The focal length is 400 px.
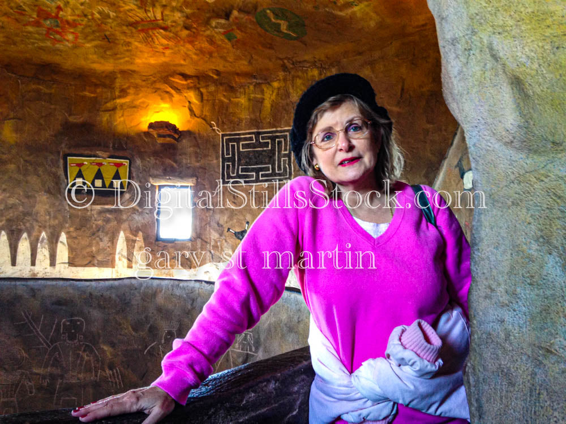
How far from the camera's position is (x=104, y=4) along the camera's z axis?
11.0 ft

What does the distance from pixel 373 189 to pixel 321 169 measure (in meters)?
0.13

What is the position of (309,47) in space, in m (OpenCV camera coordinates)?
(0.26, -1.62, 3.91)

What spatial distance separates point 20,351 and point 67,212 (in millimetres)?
1453

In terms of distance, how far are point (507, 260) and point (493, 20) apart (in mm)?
342

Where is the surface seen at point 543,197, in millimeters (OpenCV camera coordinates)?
(344, -19, 528)

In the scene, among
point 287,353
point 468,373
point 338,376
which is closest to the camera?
point 468,373

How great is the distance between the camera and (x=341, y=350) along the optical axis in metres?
0.80

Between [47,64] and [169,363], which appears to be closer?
[169,363]

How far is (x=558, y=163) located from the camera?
518 mm

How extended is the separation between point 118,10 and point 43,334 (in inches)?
125

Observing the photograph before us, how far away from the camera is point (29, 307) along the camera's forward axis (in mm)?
3980

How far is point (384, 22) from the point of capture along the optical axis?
342 centimetres

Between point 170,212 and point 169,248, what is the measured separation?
1.34 feet

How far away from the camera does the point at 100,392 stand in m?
4.09

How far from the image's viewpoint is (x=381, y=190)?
0.95 m

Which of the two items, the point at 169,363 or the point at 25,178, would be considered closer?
the point at 169,363

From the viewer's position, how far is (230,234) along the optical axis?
436cm

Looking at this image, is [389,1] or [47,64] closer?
[389,1]

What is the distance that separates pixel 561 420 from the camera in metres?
0.49

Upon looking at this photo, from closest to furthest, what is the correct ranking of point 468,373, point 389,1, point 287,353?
point 468,373
point 287,353
point 389,1

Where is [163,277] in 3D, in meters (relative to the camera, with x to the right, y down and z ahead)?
(-1.31, 0.72, 4.39)

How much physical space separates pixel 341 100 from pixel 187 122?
3.90m
